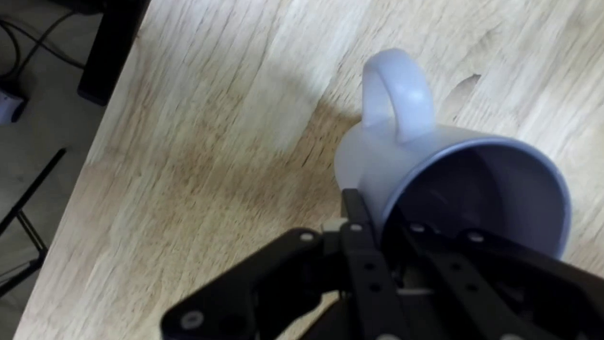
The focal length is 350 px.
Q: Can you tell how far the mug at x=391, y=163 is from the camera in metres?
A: 0.151 meters
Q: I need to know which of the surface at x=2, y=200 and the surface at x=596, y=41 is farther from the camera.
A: the surface at x=2, y=200
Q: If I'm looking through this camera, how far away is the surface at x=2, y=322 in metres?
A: 1.116 meters
